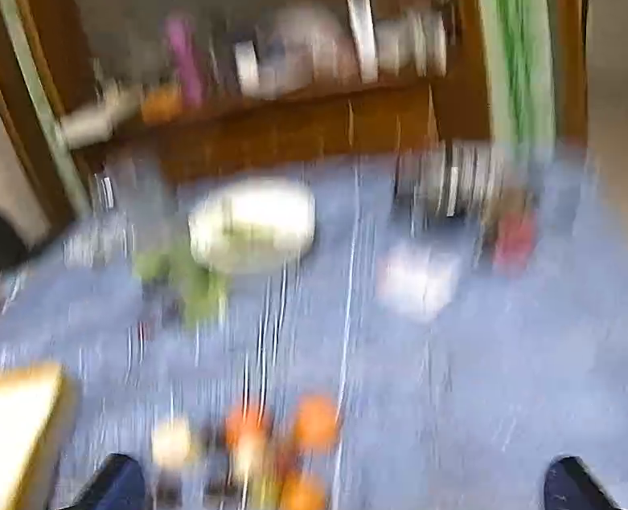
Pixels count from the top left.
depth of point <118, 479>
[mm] About 91 millimeters
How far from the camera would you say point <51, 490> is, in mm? About 363 millimeters
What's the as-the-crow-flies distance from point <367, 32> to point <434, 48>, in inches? About 6.4 inches
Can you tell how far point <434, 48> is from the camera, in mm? About 1084 millimeters
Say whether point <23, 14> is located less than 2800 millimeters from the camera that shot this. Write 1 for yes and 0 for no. 1
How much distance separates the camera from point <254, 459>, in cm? About 34.6 centimeters
